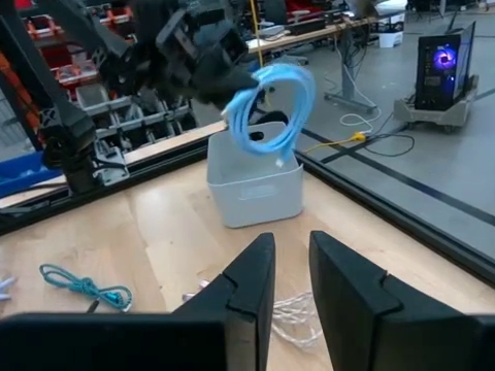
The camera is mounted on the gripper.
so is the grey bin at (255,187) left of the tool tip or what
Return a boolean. True
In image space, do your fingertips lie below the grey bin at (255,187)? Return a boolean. True
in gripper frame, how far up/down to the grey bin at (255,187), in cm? 10.3cm down
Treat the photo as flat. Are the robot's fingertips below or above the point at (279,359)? Above
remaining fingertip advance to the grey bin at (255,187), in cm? 32.7cm
